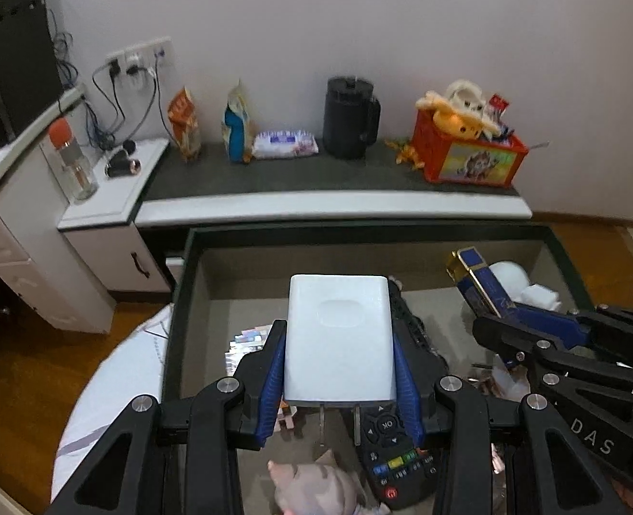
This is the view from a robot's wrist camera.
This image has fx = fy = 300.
* **the spot at pixel (429, 138) camera depth (mm):** 768
* **the spot at pixel (472, 91) depth (from camera) (mm):** 594
* **the spot at pixel (493, 417) depth (mm):** 63
* **Euclidean the spot at pixel (158, 79)–the spot at pixel (429, 138) (mm):** 848
* **viewer distance to the spot at pixel (137, 55) (mm):** 614
* **the spot at pixel (137, 55) ↔ the spot at pixel (460, 25) distance (mm):** 977
* **depth reading for the spot at pixel (158, 79) (mm):** 695
* **straight-line distance the spot at pixel (493, 417) to the spot at pixel (472, 91) (mm):** 790
